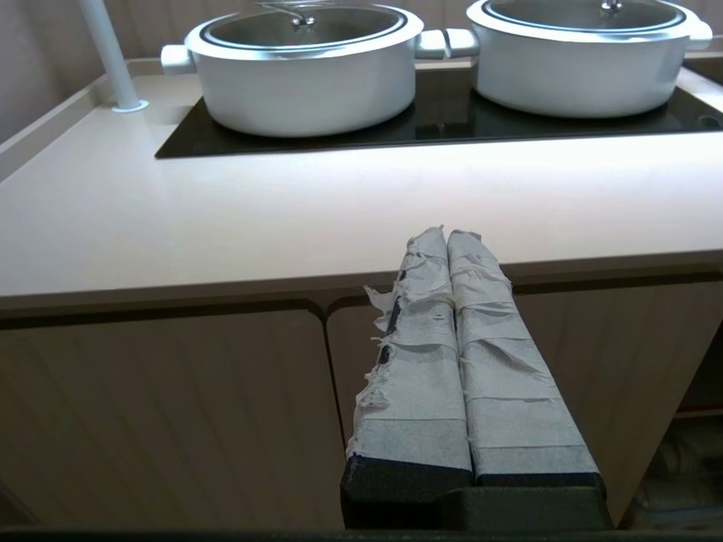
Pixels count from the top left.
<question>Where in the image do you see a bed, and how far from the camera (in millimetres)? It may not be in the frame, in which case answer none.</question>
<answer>none</answer>
